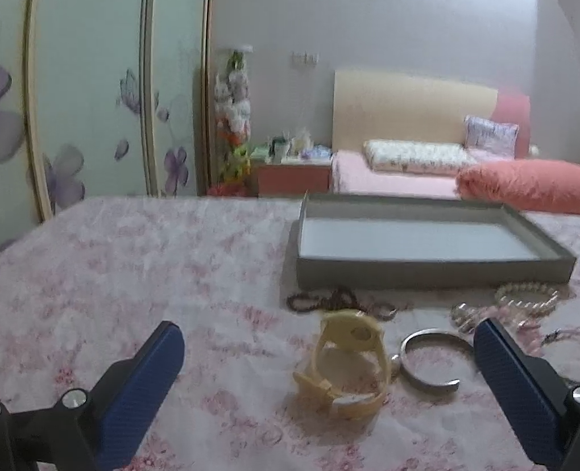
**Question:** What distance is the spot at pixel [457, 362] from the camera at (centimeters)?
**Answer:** 22.6 cm

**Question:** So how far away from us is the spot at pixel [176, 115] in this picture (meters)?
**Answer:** 1.836 m

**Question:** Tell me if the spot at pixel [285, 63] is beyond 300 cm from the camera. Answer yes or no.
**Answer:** No

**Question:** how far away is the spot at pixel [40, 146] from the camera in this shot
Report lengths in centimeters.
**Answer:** 79.8 cm

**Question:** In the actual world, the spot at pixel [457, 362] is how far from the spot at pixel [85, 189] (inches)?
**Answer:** 50.5 in

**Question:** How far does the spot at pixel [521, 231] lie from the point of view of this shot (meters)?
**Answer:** 0.420 m

